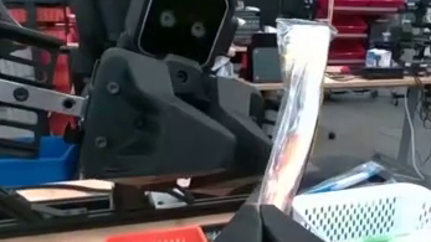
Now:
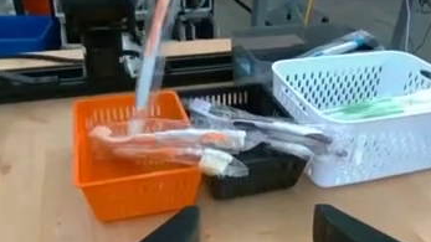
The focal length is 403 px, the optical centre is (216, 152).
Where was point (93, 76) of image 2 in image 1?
[120, 208]
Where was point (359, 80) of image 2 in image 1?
[375, 211]
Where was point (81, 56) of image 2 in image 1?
[108, 187]
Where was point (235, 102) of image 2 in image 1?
hidden
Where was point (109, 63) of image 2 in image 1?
[136, 196]
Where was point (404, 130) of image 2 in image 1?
out of view
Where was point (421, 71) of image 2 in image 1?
out of view
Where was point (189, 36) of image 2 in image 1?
hidden
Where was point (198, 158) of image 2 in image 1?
out of view
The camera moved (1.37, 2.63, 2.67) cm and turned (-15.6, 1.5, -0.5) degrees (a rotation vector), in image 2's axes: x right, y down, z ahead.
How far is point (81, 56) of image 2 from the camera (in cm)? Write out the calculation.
In image 1: (108, 187)
Lens distortion: small
Corrected for the turn = (108, 187) rotated by (15.6, -1.5, 0.5) degrees = (95, 75)
Parallax in y = 75 - 56 = 19 px
Pixels from centre = 75 - 152 = -77 px
Depth = (focal length * move down - pixels from centre * move ahead) / parallax = (403 * 2.63 - (-77) * 2.67) / 19 = (1059.89 - (-205.59)) / 19 = 1265.48 / 19 = 66.6 cm
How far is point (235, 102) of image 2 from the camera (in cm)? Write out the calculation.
In image 1: hidden, so can't triangulate
Estimated depth: about 49.3 cm
